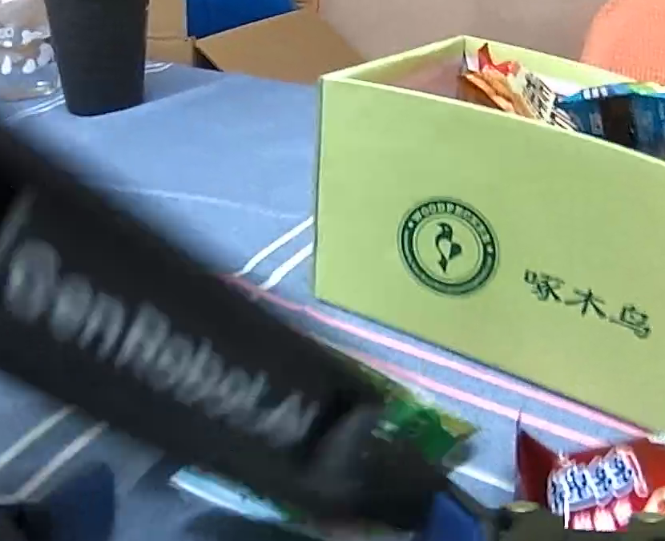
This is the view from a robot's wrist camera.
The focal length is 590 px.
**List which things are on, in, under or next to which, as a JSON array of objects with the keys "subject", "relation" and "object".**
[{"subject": "light green box", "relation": "on", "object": "striped blue tablecloth"}, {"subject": "colourful packets", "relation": "in", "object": "light green box"}, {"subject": "black cup", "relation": "on", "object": "striped blue tablecloth"}, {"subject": "clear container", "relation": "next to", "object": "black cup"}, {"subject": "red packet", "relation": "next to", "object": "light green box"}]

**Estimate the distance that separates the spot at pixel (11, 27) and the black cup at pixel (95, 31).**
About 4.6 in

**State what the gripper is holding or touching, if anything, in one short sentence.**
The gripper's tip is at least partly out of clear view, so it can't be confirmed whether it is holding or touching anything.

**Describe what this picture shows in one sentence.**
A blurry black gripper arm with white lettering reaches across a table with a striped blue cloth, where there are a light green box with packets inside, a few loose packets and a black cup.

